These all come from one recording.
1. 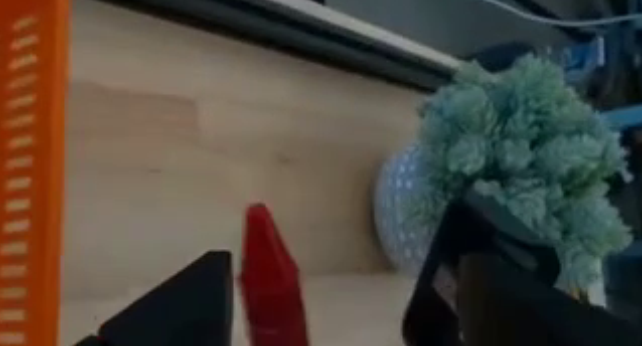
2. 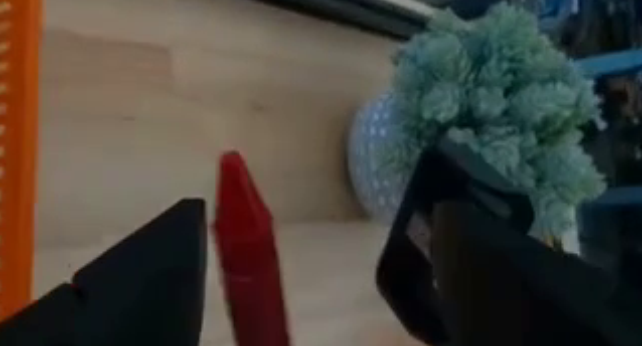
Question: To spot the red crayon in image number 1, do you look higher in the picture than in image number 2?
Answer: no

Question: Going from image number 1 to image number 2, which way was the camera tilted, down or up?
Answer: down

